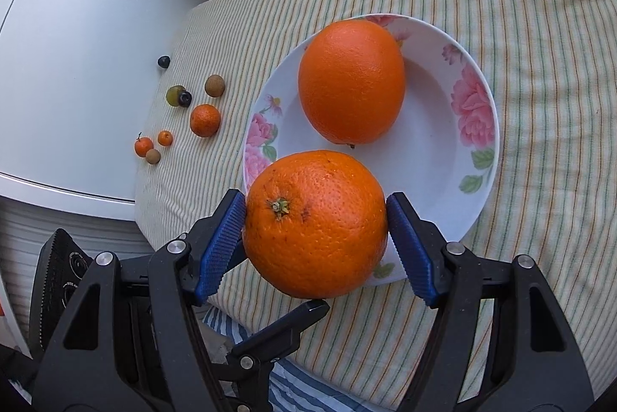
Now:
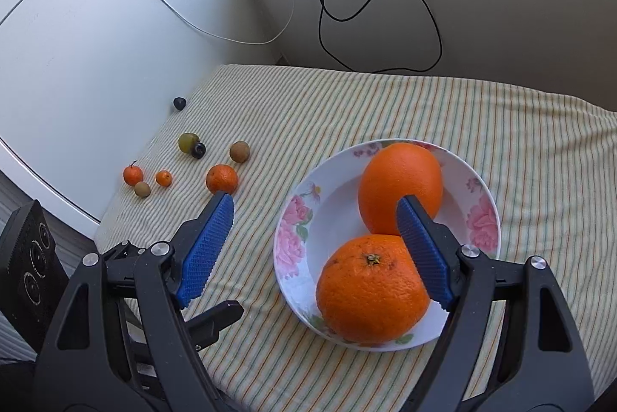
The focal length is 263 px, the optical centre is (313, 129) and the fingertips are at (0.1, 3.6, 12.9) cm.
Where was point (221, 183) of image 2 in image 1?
[201, 125]
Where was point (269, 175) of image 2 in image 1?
[244, 99]
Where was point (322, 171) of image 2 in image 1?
[277, 80]
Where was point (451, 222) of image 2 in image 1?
[432, 107]
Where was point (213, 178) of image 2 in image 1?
[194, 122]
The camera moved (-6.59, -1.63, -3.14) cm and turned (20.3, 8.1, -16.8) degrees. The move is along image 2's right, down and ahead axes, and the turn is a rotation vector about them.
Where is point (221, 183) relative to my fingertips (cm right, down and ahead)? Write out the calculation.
In image 1: (201, 125)
Lens distortion: small
With the camera's turn undone = (201, 125) rotated by (-20.3, -8.1, 16.8) degrees = (141, 181)
Shift in x = 141 - 221 = -80 px
Pixels from centre = 141 - 313 = -172 px
Depth = (focal length × move right - pixels from centre × move ahead) / shift = (263 × (-6.59) - (-172) × (-3.14)) / (-80) = (-1733.17 - 540.08) / (-80) = -2273.25 / (-80) = 28.4 cm
Right of the camera ≈ -10.6 cm
Down from the camera ≈ 6.2 cm
From the fingertips = (right, down, depth) - fingertips = (-10.6, 6.2, 28.4) - (0.1, 3.6, 12.9) = (-10.7, 2.6, 15.5) cm
Would the fingertips close on that exact spot? no
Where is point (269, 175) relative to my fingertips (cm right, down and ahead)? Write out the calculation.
In image 1: (244, 99)
Lens distortion: small
With the camera's turn undone = (244, 99) rotated by (-20.3, -8.1, 16.8) degrees = (200, 167)
Shift in x = 200 - 269 = -69 px
Pixels from centre = 200 - 313 = -113 px
Depth = (focal length × move right - pixels from centre × move ahead) / shift = (263 × (-6.59) - (-113) × (-3.14)) / (-69) = (-1733.17 - 354.82) / (-69) = -2087.99 / (-69) = 30.3 cm
Right of the camera ≈ -5.1 cm
Down from the camera ≈ 5.4 cm
From the fingertips = (right, down, depth) - fingertips = (-5.1, 5.4, 30.3) - (0.1, 3.6, 12.9) = (-5.2, 1.8, 17.4) cm
Would the fingertips close on that exact spot? no
